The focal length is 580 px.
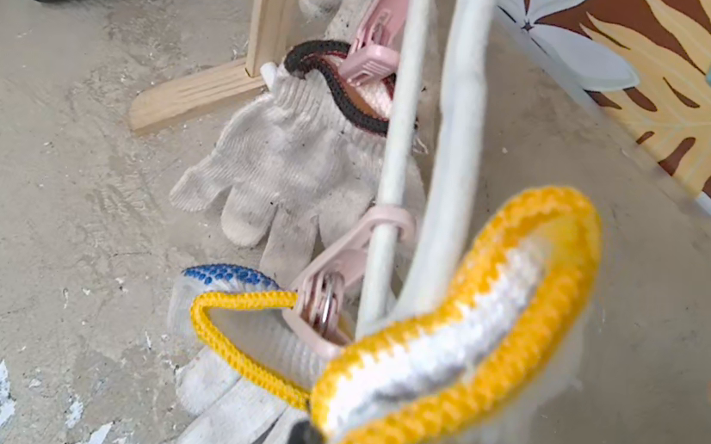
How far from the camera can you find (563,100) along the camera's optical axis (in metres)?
0.52

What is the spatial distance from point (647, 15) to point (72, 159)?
0.47 m

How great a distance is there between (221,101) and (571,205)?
386 mm

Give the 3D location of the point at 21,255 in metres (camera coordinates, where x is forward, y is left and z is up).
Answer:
(0.369, 0.215, -0.018)

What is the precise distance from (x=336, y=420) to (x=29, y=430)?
316 millimetres

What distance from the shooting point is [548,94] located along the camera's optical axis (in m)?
0.52

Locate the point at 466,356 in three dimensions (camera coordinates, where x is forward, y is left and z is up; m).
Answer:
(0.081, -0.014, -0.016)

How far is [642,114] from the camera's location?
528 millimetres

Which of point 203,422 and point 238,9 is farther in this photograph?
point 238,9

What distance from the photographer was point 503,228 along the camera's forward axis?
86 mm

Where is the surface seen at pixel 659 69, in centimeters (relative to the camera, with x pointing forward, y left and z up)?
(49.3, -25.8, 12.4)

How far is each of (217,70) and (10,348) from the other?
0.738ft

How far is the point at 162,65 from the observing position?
1.475 feet

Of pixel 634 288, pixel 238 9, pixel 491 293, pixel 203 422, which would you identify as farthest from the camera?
pixel 238 9

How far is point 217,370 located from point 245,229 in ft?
0.28

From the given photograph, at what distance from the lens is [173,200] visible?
0.40 metres

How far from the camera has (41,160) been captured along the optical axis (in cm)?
39.7

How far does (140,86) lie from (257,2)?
0.12 metres

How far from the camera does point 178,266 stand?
388 millimetres

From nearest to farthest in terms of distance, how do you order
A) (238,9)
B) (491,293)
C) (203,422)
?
(491,293) < (203,422) < (238,9)

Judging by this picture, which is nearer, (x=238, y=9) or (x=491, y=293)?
(x=491, y=293)

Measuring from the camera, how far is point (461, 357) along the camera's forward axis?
0.266 feet
